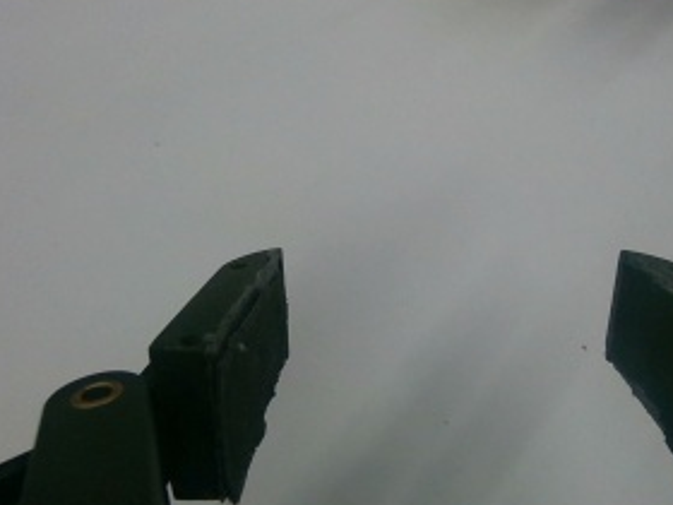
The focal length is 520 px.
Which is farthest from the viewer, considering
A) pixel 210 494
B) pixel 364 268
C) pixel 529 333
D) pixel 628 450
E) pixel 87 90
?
pixel 87 90

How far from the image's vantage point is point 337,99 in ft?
0.863

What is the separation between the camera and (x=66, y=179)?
0.806 feet

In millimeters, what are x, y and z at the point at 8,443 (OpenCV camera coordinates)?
(-106, 63, 185)

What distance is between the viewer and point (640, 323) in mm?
85

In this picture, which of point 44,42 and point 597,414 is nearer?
point 597,414

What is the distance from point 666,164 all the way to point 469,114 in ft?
0.319

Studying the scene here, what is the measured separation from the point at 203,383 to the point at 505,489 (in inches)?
5.15

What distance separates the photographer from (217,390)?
0.236ft

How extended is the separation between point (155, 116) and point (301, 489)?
0.186 meters

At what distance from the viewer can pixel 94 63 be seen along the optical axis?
28.7 cm

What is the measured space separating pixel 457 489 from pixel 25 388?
0.152 m

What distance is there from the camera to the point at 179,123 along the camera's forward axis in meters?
0.260

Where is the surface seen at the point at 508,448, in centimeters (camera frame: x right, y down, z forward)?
(5.8, 6.6, 16.9)

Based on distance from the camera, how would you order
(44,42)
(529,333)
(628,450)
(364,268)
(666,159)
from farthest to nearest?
(44,42)
(666,159)
(364,268)
(529,333)
(628,450)

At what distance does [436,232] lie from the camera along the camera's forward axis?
0.218 m

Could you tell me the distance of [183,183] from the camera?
240 millimetres

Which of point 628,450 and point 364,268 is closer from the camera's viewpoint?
point 628,450

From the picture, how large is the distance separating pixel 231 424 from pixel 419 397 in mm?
118

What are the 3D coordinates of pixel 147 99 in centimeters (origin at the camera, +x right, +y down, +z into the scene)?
(-9.2, -7.5, 27.1)

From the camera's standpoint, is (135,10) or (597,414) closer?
(597,414)

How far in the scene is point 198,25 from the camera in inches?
11.84

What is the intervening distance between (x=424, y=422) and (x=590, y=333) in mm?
73
